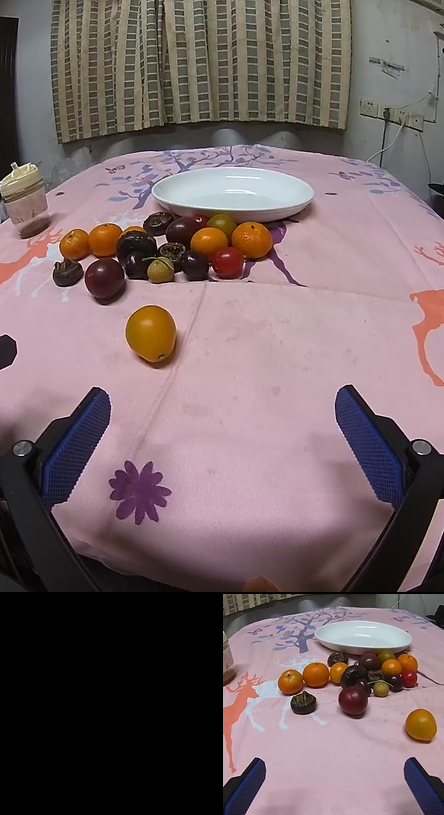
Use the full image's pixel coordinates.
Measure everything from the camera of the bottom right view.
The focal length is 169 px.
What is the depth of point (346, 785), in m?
0.158
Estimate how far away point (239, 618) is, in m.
1.003
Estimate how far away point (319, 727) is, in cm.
21.7
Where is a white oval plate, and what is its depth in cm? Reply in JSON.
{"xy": [363, 638], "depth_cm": 44.3}
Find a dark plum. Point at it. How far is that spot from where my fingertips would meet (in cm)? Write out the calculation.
Where the fingertips would meet: at (334, 756), depth ≈ 13.1 cm
Dark plum: at (353, 700), depth ≈ 21.3 cm
Forward = object depth − fingertip depth = 21.3 − 13.1 = 8.2 cm
Right of the fingertips ≈ 2.3 cm
Down from the fingertips ≈ -5.1 cm
Straight-line distance = √(forward² + right² + down²) = √(8.2² + 2.3² + (-5.1)²) = 9.9 cm
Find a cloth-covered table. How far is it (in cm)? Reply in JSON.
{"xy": [337, 765], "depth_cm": 17.6}
